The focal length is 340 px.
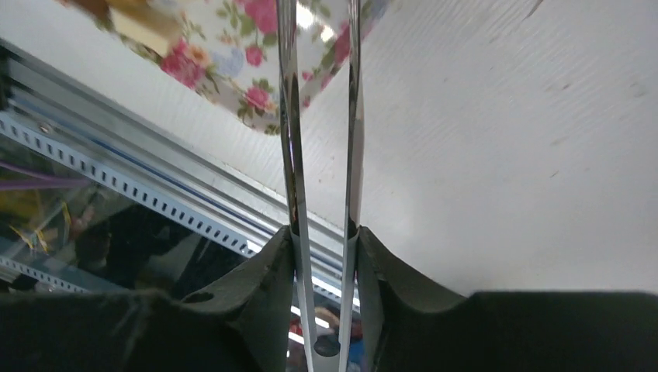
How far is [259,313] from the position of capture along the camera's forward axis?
0.210 feet

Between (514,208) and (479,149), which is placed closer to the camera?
(479,149)

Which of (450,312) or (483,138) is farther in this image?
(483,138)

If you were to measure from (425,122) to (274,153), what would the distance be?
12.5 centimetres

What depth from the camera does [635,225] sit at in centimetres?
27.1

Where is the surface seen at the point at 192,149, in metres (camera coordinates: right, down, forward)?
(-0.126, -0.036, 0.305)

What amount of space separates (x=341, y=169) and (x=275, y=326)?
0.689ft

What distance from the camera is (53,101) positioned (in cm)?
29.2

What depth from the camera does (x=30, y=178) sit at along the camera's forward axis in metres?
0.38

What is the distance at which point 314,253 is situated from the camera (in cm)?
38.0

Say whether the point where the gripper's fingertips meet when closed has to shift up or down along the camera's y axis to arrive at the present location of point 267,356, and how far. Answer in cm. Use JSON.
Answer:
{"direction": "down", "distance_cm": 1.8}

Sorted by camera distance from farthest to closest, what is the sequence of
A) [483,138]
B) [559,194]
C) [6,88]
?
[6,88], [559,194], [483,138]

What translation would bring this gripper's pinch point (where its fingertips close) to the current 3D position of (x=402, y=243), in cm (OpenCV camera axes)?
(7.5, 3.8, 19.0)

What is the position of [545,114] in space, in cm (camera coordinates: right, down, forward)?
(14.3, -5.0, 22.0)

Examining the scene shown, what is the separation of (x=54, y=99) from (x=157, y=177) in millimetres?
105

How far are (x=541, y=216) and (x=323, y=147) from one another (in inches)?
7.59

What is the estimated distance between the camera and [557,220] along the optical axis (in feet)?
0.92

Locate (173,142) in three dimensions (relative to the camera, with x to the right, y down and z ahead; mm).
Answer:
(-142, -43, 304)

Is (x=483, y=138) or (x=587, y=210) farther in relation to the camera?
(x=587, y=210)

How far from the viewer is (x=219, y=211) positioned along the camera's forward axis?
35.4cm

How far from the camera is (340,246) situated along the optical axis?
14.25 inches

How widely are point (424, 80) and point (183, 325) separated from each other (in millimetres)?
215

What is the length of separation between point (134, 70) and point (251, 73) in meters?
0.10

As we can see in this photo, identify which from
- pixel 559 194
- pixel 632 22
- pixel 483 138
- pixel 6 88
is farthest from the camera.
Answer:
pixel 6 88

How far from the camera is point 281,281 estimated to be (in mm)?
93

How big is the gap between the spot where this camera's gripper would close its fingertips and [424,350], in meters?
0.10

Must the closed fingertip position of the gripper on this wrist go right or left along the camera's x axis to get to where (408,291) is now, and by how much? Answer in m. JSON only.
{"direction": "right", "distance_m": 0.019}
